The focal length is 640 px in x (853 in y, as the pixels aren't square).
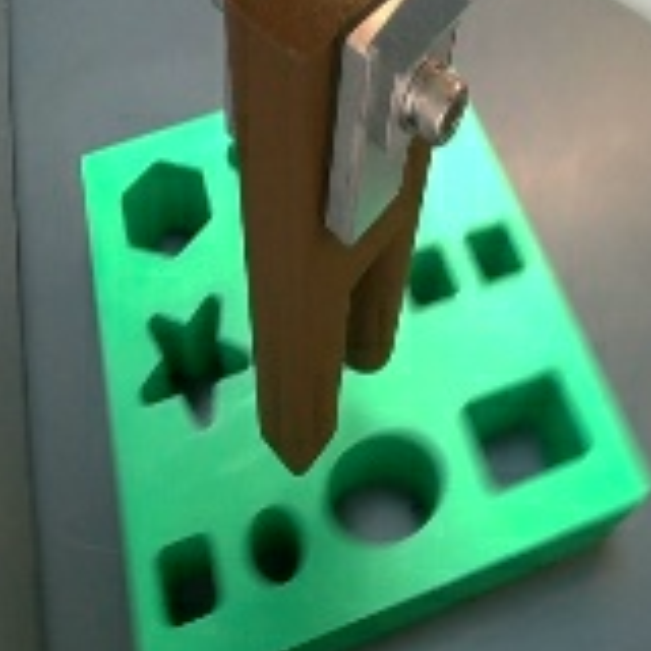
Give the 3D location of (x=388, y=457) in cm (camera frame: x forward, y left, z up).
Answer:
(32.6, -3.1, -4.9)

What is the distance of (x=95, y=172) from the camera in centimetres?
36.1

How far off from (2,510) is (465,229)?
269mm

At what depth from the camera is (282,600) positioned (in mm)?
277

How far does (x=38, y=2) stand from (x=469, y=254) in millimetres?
374

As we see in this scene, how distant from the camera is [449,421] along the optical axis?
1.023 ft

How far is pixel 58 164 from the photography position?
0.424 metres

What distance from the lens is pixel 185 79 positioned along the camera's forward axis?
45.9 centimetres

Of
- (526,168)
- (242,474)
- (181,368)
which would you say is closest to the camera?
(242,474)

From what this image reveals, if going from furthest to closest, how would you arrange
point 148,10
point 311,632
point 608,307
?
point 148,10 → point 608,307 → point 311,632

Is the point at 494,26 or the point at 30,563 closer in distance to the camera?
the point at 30,563

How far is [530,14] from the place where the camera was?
1.630ft

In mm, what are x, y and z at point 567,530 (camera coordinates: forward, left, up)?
(295, -106, -68)

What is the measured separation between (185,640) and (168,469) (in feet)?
0.189

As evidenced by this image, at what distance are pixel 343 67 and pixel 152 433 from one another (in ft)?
0.727

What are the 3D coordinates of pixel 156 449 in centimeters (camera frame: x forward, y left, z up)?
(29.9, 8.0, -4.4)

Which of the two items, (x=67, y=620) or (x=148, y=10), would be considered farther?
(x=148, y=10)

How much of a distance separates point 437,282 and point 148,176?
0.174 metres

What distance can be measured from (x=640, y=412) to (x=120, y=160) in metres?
0.316

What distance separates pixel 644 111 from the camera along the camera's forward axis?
0.460m

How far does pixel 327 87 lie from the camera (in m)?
0.113

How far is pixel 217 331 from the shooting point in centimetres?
35.2

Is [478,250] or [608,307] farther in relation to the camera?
[608,307]
